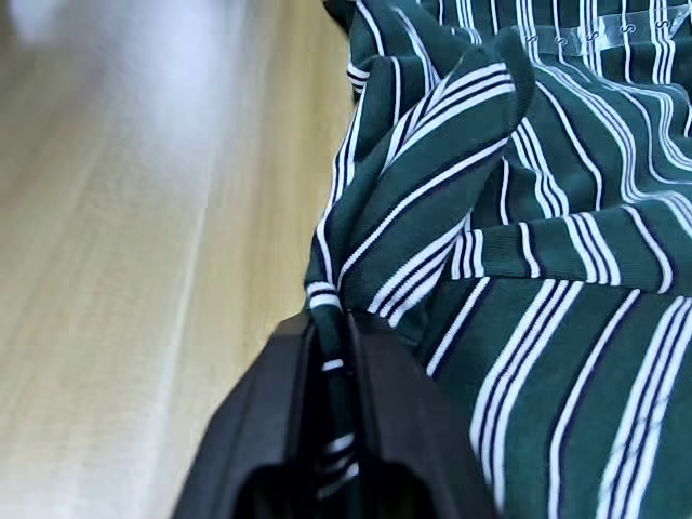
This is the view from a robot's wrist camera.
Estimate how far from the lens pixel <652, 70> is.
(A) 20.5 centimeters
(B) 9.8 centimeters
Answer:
(A)
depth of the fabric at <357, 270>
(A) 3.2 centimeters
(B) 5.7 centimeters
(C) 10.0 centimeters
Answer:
(C)
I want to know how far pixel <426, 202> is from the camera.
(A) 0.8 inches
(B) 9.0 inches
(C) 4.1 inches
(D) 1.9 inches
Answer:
(C)
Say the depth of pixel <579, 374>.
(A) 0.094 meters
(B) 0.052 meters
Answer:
(A)
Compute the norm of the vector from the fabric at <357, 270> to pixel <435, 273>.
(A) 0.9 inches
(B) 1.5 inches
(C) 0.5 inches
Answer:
(A)
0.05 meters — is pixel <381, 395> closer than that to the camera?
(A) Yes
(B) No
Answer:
(B)
